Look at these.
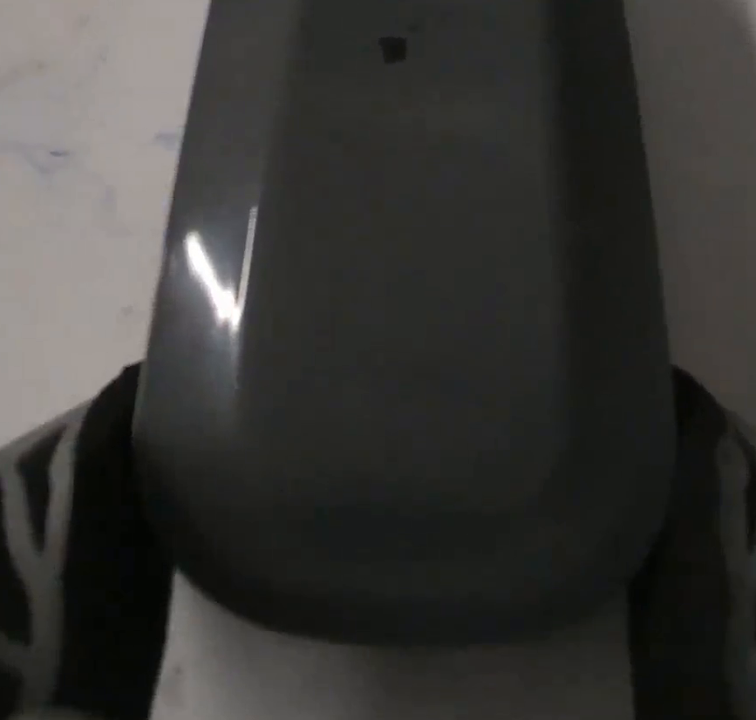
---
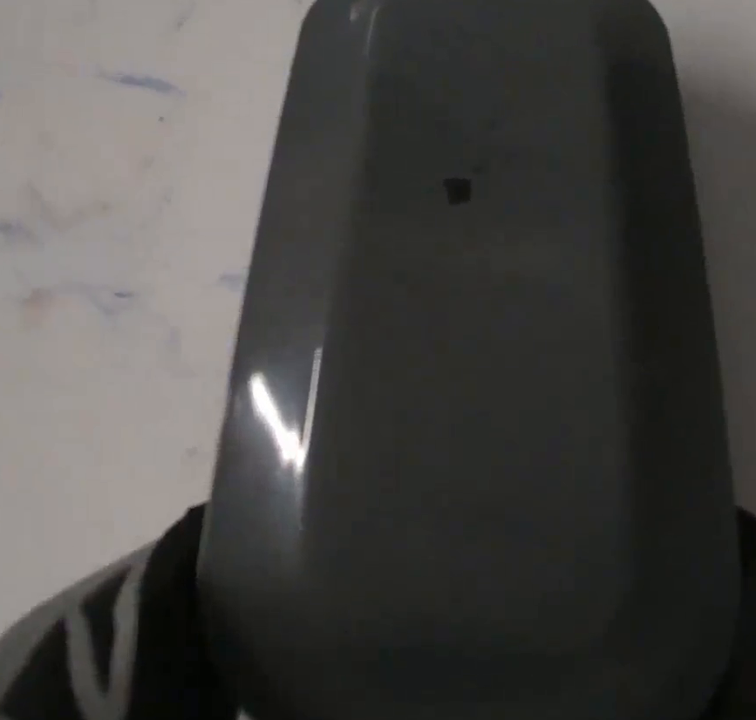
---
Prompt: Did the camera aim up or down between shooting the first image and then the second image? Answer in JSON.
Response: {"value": "up"}

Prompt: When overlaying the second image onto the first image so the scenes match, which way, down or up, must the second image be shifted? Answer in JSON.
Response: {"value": "up"}

